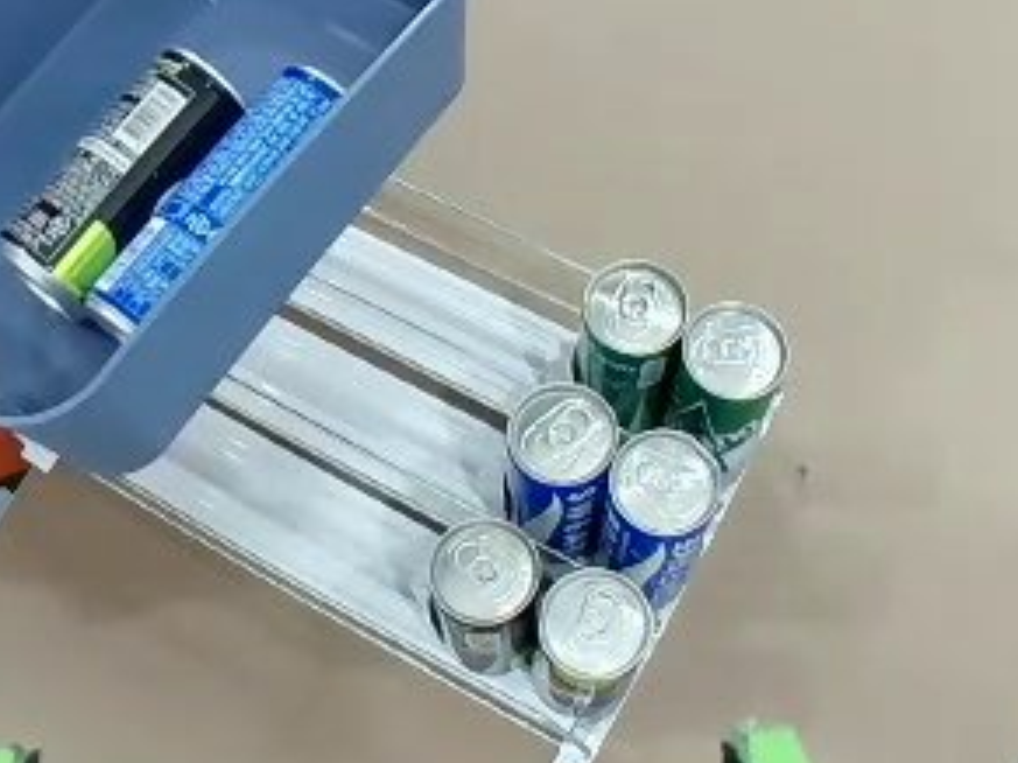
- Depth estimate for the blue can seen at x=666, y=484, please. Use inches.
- 22.1 in
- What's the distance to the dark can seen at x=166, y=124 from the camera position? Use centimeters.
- 50.6 cm
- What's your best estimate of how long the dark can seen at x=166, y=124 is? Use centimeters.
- 11.6 cm
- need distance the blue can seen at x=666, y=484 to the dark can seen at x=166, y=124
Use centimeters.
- 27.2 cm
